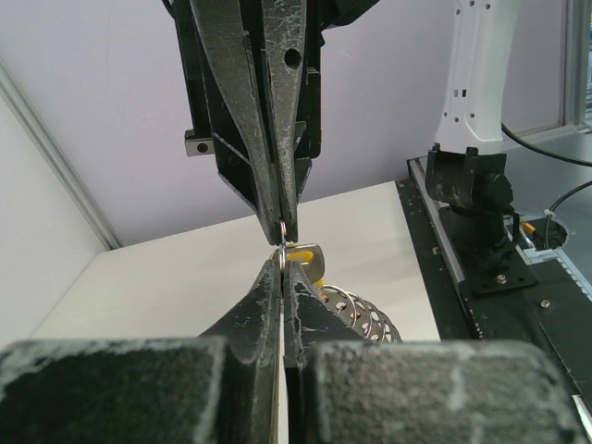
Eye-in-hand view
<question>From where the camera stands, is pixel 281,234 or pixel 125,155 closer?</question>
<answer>pixel 281,234</answer>
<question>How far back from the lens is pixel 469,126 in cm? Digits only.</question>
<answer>44.3</answer>
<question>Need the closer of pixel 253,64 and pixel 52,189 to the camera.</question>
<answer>pixel 253,64</answer>
